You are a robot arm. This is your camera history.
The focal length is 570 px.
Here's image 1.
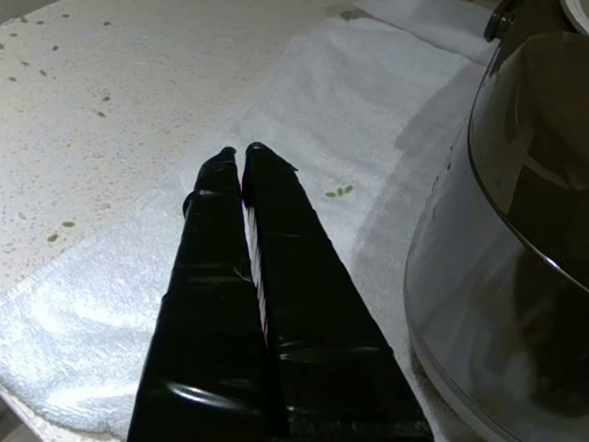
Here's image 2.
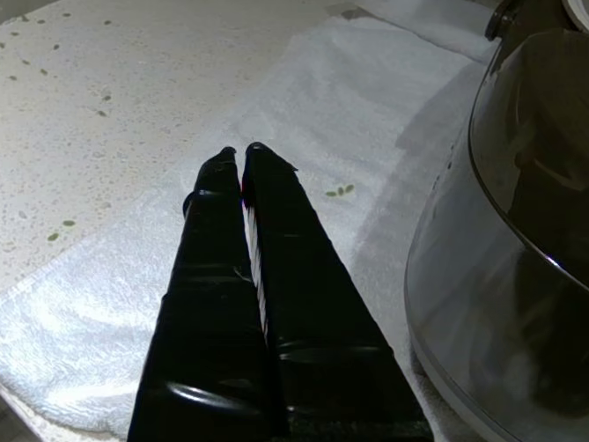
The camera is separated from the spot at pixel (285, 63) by 563 mm.
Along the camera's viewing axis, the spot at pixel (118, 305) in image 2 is 347 mm out.
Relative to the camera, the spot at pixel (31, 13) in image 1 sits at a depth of 584 mm.
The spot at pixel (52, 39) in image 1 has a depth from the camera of 557 mm.
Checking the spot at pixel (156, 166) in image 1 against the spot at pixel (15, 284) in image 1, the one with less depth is the spot at pixel (15, 284) in image 1.
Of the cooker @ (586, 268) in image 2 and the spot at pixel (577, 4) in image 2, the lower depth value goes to the cooker @ (586, 268) in image 2.
